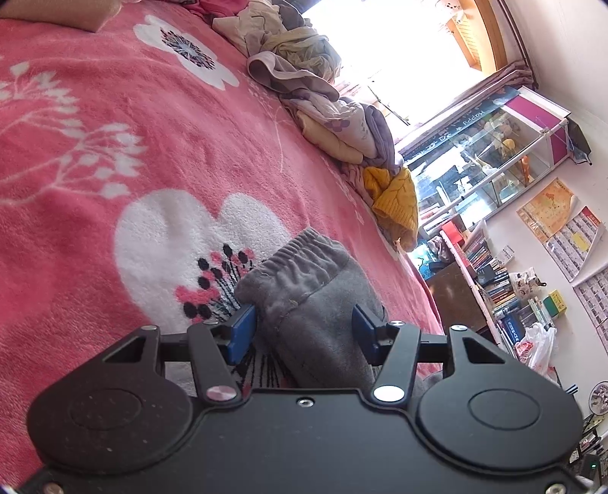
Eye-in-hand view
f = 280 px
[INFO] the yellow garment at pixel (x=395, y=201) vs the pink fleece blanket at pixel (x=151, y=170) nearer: The pink fleece blanket
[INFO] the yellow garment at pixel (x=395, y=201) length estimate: 210 millimetres
